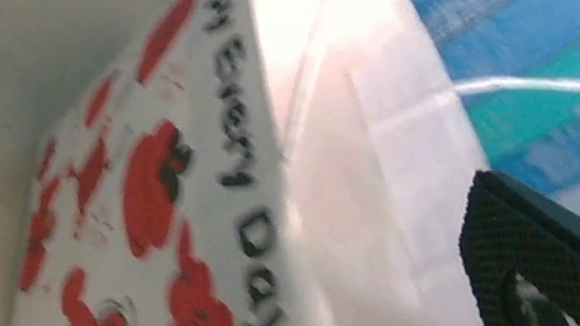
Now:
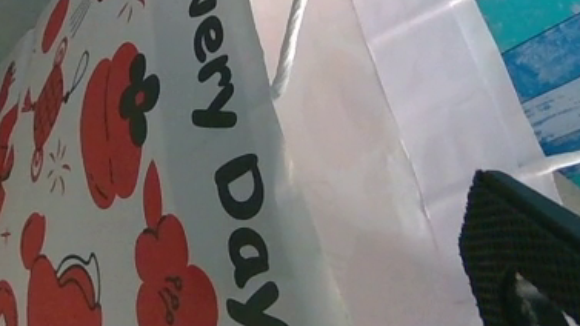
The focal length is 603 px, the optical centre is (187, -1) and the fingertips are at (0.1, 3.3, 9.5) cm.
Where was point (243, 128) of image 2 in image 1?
[259, 187]
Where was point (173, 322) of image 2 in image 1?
out of view
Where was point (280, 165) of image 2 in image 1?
[287, 213]
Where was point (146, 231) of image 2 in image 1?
[177, 274]
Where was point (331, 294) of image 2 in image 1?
[323, 313]
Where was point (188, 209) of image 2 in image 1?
[212, 253]
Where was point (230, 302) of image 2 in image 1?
[243, 324]
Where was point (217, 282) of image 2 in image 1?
[234, 310]
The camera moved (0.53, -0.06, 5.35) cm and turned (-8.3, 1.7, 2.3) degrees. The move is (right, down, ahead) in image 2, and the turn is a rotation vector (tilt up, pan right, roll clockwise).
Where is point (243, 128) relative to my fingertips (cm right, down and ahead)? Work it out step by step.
Same point in image 1: (259, 187)
Lens distortion: small
Without the rotation = (259, 187) rotated by (8.3, -1.7, -2.3) degrees = (244, 92)
Disparity in y = 92 - 128 = -36 px
Pixels from centre = 92 - (-1) = 93 px
Depth = (focal length · move down - pixels from centre · move ahead) / disparity = (603 · (-0.06) - 93 · 5.35) / (-36) = (-36.18 - 497.55) / (-36) = -533.73 / (-36) = 14.8 cm
Right of the camera = (x - centre x) · depth / focal length = (243 - 187) · 14.8 / 603 = 1.4 cm
Down from the camera = (y - centre y) · depth / focal length = (128 - (-1)) · 14.8 / 603 = 3.2 cm
Offset = (right, down, depth) - fingertips = (1.4, 3.2, 14.8) - (0.1, 3.3, 9.5) = (1.3, -0.1, 5.3) cm
Would closing now pinch that exact spot? no
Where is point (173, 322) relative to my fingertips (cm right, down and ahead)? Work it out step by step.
Same point in image 1: out of view, so can't triangulate
Depth by eye ≈ 16.2 cm
Right of the camera = (x - centre x) · depth / focal length = (173 - 187) · 16.2 / 603 = -0.4 cm
Down from the camera = (y - centre y) · depth / focal length = (322 - (-1)) · 16.2 / 603 = 8.7 cm
Offset = (right, down, depth) - fingertips = (-0.4, 8.7, 16.2) - (0.1, 3.3, 9.5) = (-0.5, 5.4, 6.7) cm
Would closing now pinch that exact spot? no
